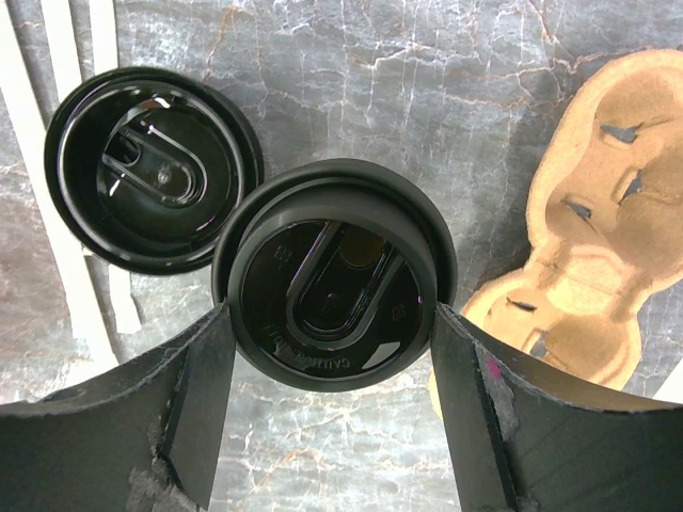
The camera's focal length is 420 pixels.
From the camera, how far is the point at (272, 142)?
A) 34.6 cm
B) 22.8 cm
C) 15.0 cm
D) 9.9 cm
B
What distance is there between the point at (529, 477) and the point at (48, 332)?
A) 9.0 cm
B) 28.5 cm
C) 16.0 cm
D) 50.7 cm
B
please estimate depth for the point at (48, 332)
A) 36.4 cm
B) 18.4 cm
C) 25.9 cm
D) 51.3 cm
C
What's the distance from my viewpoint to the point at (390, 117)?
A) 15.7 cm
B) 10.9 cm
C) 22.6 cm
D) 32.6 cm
C
